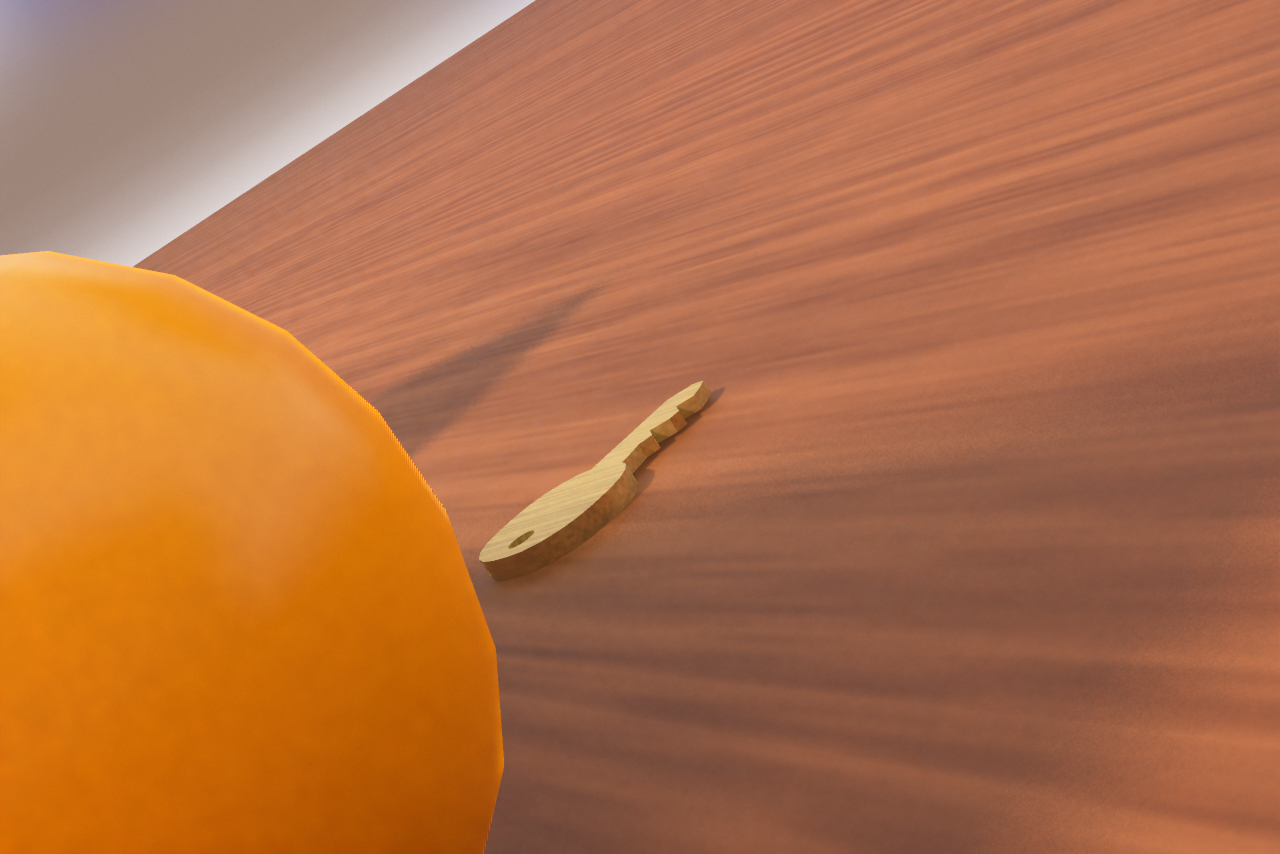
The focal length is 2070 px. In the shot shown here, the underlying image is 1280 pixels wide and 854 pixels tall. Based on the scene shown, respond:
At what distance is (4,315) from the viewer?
13.7cm

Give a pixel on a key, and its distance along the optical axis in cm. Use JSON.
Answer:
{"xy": [585, 496], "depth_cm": 26.7}

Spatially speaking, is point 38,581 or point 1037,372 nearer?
point 38,581

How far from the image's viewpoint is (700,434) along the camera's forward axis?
275 mm

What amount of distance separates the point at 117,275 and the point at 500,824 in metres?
0.067

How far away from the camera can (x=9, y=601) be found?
12.3cm

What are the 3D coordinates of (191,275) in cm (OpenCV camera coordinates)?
(-42.6, -14.4, 196.9)

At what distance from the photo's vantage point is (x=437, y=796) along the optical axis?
0.462 ft

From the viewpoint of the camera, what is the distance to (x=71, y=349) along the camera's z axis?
13.5 centimetres

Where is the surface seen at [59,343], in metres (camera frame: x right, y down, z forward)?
(-0.038, -0.005, 0.135)

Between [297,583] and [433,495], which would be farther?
[433,495]

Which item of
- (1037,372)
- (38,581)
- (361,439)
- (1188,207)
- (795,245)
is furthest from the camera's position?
(795,245)

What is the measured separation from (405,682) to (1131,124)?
18.2cm

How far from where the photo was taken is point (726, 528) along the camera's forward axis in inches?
9.05

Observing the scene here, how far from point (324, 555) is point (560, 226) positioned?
17.56 inches

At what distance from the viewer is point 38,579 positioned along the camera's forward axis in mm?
124

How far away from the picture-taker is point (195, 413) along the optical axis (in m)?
0.135
